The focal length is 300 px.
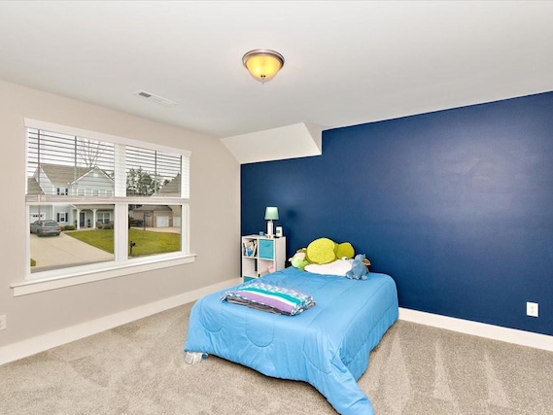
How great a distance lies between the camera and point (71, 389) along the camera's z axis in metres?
2.09

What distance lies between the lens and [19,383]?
2.16 meters

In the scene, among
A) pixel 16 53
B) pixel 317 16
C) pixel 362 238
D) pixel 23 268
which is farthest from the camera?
pixel 362 238

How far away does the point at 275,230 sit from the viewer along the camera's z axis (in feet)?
14.7

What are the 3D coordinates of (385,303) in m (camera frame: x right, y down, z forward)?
(1.05, 0.93, 2.87)

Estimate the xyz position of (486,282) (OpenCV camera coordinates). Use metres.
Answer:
(2.09, 0.75, 2.95)

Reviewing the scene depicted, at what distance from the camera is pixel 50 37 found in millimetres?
1851

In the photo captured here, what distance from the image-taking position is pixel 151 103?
9.82ft

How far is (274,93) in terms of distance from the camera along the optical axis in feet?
8.97

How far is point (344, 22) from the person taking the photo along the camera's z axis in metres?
1.69

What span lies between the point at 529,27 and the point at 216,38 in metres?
1.86

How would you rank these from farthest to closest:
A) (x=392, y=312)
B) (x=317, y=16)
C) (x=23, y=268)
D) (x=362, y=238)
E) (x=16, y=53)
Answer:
1. (x=362, y=238)
2. (x=392, y=312)
3. (x=23, y=268)
4. (x=16, y=53)
5. (x=317, y=16)

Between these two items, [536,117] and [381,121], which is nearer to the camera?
[536,117]

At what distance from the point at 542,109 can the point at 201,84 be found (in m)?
3.07

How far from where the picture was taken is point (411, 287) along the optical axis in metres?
3.36

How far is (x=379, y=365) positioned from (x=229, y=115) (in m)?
2.84

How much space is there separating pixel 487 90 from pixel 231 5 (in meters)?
2.39

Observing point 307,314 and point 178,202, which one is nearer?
point 307,314

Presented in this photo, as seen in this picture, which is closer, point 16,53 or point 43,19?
point 43,19

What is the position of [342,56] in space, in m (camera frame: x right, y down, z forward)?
(0.46, -1.05, 2.07)

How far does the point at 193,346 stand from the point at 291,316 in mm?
909

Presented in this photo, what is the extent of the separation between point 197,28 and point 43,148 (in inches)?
81.0

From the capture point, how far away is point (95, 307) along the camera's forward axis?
3.07m
